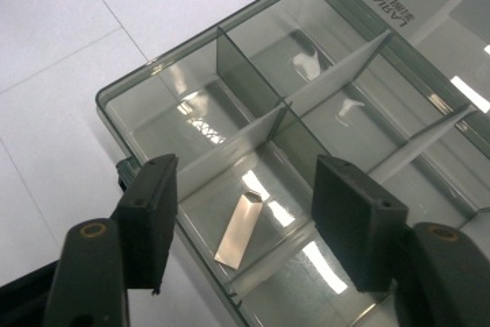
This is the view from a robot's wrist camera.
A grasp on the small flat strip seen at <240, 229> requires a jaw opening of about 0.012 metres.
At its longest, the small flat strip seen at <240, 229> measures roughly 0.038 metres.
From the viewpoint of this photo, the small flat strip seen at <240, 229> is 0.142 metres away.
